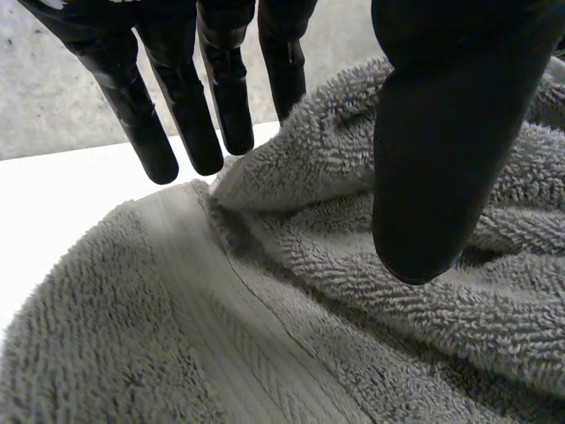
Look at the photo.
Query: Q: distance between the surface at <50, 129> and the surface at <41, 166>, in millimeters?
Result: approx. 82 mm
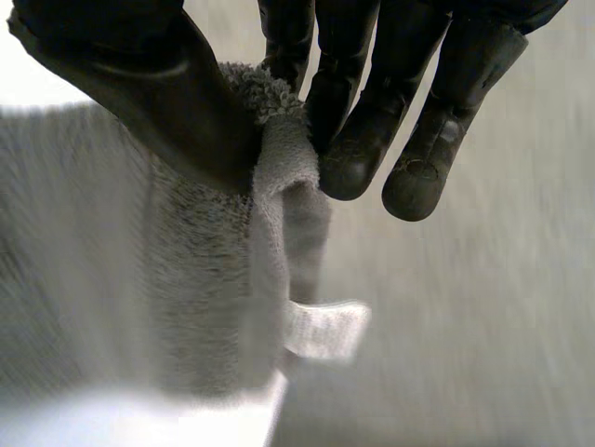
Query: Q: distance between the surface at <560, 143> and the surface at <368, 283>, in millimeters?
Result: approx. 355 mm
